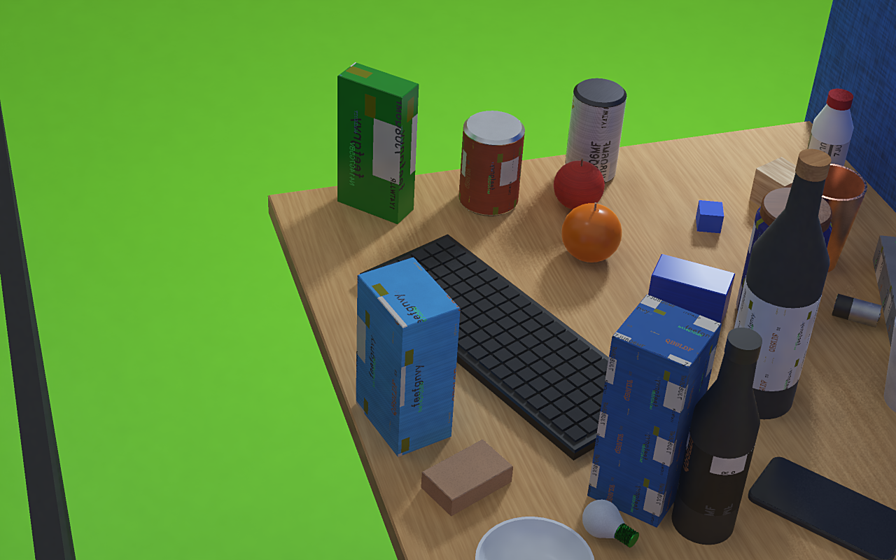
the box at pixel (376, 142) camera depth: 1.69 m
direct distance the box at pixel (376, 142)–the bottle at pixel (719, 446): 0.60 m
the battery at pixel (857, 310) camera depth: 1.63 m
point (759, 202) depth value: 1.82 m
the can at pixel (596, 124) depth: 1.77 m
the bottle at pixel (719, 446) depth value: 1.29 m
depth of point (213, 309): 2.91 m
